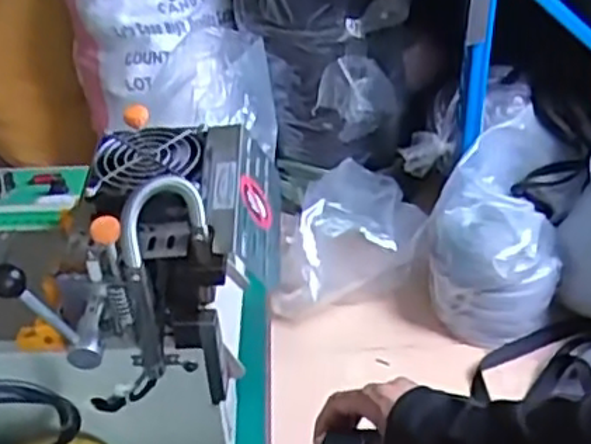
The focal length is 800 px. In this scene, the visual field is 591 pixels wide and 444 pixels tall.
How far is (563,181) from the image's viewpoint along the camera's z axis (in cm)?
176.7

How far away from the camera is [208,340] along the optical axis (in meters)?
0.580

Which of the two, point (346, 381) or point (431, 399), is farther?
point (346, 381)

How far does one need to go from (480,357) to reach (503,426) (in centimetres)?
124.6

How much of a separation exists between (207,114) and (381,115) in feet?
1.334

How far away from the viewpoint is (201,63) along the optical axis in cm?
168.7

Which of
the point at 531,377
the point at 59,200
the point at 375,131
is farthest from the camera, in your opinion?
the point at 375,131

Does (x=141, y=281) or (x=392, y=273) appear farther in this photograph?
(x=392, y=273)

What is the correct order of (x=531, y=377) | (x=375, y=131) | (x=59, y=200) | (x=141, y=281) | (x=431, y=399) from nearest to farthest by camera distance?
(x=141, y=281)
(x=431, y=399)
(x=59, y=200)
(x=531, y=377)
(x=375, y=131)

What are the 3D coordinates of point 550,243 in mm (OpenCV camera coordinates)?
(543, 46, 1681)

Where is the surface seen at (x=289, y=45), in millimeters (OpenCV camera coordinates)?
(-12, -395, 1791)

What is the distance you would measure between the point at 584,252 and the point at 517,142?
11.17 inches

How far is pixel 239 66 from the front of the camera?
63.13 inches

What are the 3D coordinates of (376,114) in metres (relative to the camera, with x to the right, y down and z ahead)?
(0.191, -0.251, 1.861)

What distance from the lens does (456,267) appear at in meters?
1.658

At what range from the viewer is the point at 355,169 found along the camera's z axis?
195.1 centimetres

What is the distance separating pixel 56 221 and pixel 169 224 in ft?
0.621

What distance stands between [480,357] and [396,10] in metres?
0.778

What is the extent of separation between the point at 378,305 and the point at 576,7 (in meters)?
0.749

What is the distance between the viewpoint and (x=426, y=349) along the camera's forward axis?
1.752 m

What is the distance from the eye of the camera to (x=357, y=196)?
1923mm

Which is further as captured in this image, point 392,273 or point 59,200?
point 392,273

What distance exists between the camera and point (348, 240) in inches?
68.36
